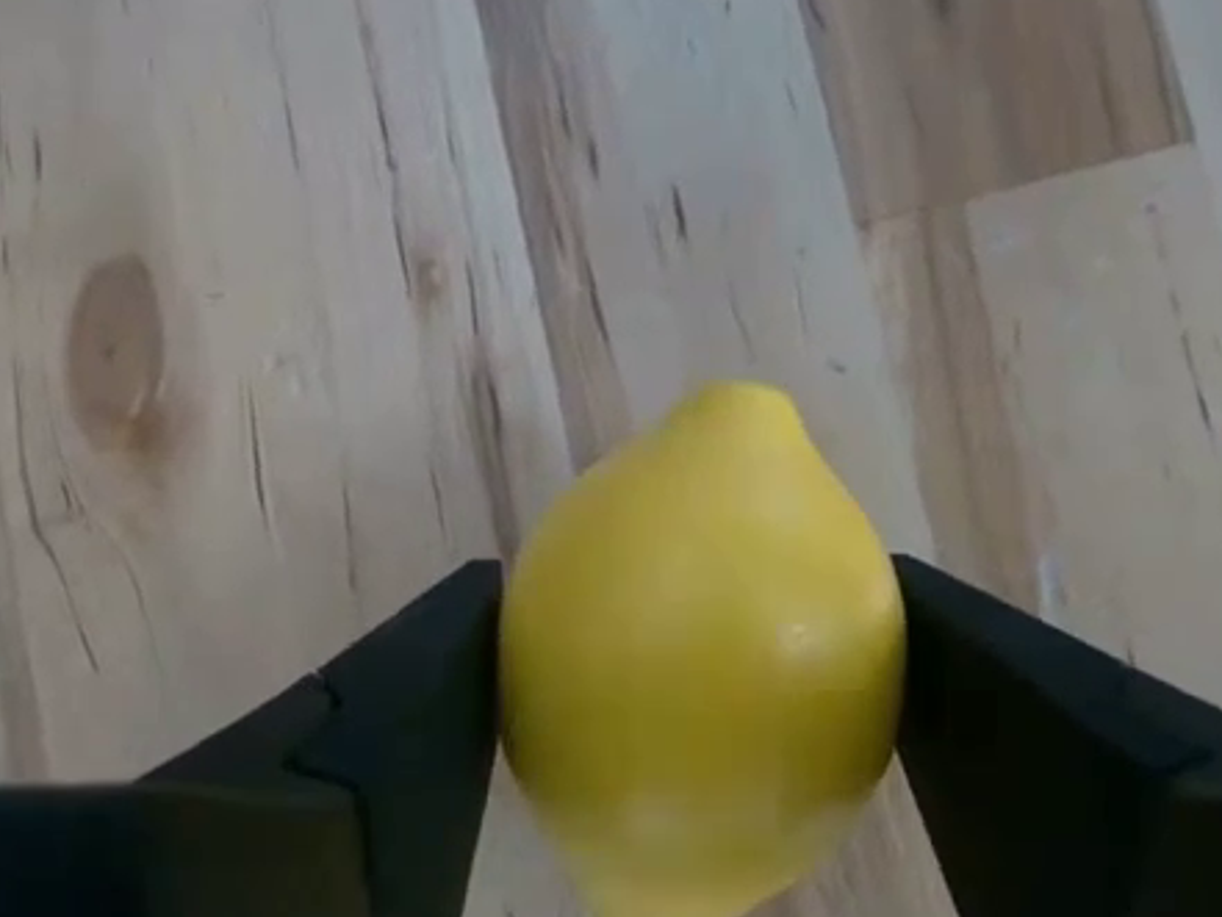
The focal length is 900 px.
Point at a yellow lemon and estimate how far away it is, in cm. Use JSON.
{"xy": [702, 641], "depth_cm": 8.1}
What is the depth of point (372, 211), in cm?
13.1
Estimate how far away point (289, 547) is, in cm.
12.9
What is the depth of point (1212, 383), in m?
0.11
